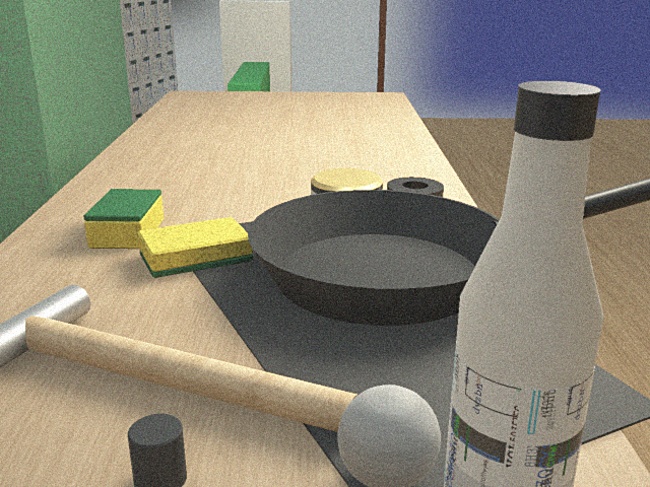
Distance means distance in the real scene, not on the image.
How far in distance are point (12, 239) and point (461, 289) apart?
0.472 metres

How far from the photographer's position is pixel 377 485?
36.2 cm

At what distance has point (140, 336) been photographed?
1.778 feet

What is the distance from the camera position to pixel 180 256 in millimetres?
637

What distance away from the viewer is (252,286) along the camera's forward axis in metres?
0.619

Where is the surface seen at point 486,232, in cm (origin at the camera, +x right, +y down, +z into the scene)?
(15.5, -1.0, 65.6)

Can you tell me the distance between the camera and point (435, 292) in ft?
1.725

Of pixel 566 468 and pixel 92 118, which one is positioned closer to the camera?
pixel 566 468

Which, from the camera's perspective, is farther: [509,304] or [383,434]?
[383,434]

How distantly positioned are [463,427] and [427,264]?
1.178 feet

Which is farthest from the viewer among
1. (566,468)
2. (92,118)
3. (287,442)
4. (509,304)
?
(92,118)

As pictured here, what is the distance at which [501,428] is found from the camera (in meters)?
0.287

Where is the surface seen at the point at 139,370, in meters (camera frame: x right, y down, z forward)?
(-0.125, 0.086, 0.467)

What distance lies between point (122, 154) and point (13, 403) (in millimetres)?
629

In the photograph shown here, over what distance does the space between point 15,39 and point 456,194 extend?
1.055m

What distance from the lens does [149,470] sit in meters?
0.372

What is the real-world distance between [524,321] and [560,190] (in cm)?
5.3

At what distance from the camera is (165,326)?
1.826 ft

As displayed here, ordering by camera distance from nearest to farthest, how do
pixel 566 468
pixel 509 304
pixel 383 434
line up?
pixel 509 304 → pixel 566 468 → pixel 383 434

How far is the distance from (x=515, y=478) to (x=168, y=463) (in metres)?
0.185

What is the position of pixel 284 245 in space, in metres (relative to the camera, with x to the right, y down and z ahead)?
(-0.039, 0.001, 0.674)

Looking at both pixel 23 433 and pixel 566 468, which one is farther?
pixel 23 433

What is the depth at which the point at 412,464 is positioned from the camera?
354 millimetres
